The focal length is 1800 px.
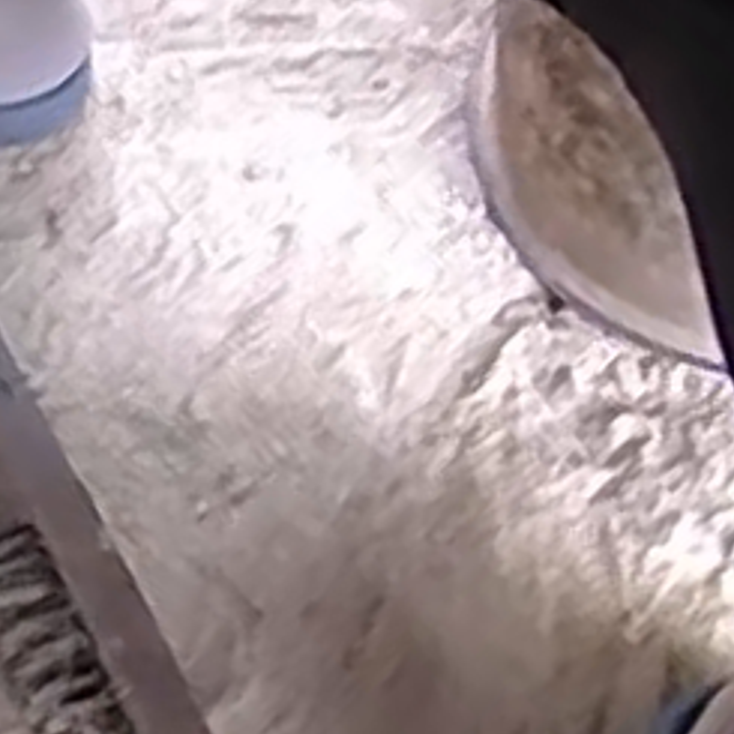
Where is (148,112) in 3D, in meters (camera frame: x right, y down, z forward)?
(-0.089, -0.104, 0.730)

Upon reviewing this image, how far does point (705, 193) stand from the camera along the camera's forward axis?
1.399 ft

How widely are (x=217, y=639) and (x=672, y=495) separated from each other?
17.1 cm

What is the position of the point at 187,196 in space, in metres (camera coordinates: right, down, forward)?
(-0.071, -0.068, 0.709)

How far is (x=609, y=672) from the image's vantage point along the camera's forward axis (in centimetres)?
63.8

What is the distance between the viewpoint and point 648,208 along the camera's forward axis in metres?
0.61

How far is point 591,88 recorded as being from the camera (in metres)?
0.60

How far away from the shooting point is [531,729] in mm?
628

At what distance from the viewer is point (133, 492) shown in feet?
2.14

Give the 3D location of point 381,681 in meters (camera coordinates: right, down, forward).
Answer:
(0.005, 0.108, 0.629)

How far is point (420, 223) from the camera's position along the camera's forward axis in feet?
2.31

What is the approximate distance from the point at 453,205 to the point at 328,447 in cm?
11.2

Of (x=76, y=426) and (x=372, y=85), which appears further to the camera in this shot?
(x=372, y=85)

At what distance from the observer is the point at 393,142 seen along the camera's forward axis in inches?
28.40

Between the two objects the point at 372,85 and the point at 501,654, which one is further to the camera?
the point at 372,85

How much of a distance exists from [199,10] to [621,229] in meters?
0.22

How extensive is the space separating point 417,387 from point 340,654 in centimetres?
10.7

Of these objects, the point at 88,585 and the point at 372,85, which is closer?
the point at 88,585

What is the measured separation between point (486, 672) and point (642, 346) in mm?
140

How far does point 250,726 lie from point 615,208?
0.710 feet

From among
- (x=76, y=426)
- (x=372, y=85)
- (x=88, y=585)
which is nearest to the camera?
(x=88, y=585)

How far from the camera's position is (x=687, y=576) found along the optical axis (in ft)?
2.14

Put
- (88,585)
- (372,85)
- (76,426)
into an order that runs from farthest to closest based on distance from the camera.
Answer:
(372,85), (76,426), (88,585)
